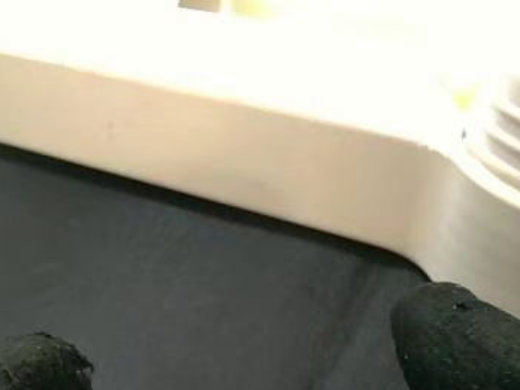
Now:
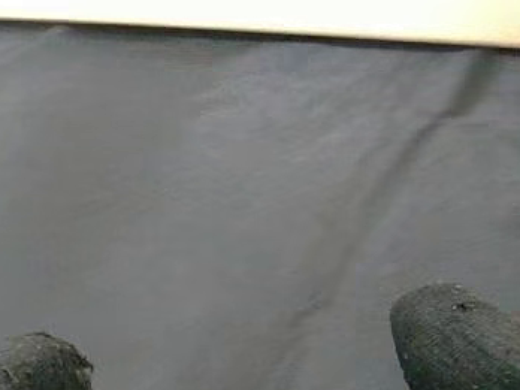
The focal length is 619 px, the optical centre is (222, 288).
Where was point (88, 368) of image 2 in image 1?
on the gripper
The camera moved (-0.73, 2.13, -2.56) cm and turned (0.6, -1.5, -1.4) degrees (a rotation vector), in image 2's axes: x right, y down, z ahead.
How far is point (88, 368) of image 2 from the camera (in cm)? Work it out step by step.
In image 1: it moves with the camera, so can't triangulate
Estimated depth ≈ 11.0 cm
